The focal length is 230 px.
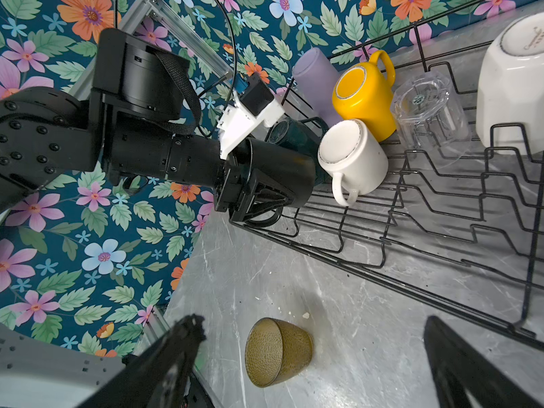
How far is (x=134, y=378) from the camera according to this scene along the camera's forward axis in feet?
0.222

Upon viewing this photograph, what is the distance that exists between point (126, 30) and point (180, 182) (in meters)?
0.604

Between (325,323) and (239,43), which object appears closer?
(325,323)

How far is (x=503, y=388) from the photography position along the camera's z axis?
5.8 cm

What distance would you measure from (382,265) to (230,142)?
25.4 centimetres

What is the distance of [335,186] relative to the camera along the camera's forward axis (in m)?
0.307

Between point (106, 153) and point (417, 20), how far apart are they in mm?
550

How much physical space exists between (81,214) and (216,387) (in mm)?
518

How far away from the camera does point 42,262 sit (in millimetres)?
634

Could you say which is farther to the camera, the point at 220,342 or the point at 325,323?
the point at 220,342

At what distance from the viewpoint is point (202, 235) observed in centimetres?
74.0

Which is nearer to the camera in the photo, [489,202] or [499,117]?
[499,117]

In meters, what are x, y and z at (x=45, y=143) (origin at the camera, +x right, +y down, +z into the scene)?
(-0.177, -0.046, 0.213)

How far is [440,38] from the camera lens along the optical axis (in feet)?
1.282

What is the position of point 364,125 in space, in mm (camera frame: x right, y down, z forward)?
(128, -101, 295)

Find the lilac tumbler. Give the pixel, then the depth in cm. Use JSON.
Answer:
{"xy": [314, 75], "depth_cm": 36.7}

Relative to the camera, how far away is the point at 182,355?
0.082 metres

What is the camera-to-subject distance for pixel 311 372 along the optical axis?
13.08 inches
